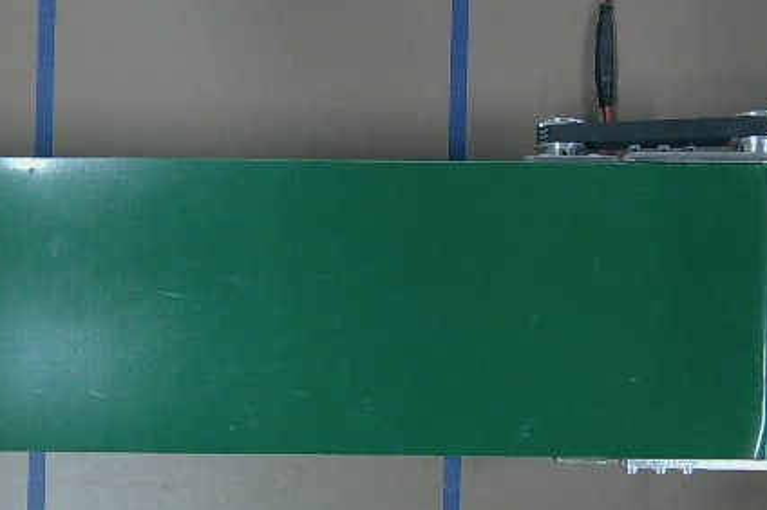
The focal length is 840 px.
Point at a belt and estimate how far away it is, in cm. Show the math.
Pixel: (290, 306)
Endpoints: (291, 453), (295, 162)
Span in pixels = √((295 - 291)² + (453 - 162)²) = 291 px
Real span ≈ 14.6 cm
Depth = focal length · real span / span in pixels = 840 · 14.6 / 291 = 42.1 cm
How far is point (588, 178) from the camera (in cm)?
41.7
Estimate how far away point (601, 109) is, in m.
0.481
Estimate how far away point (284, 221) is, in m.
0.418
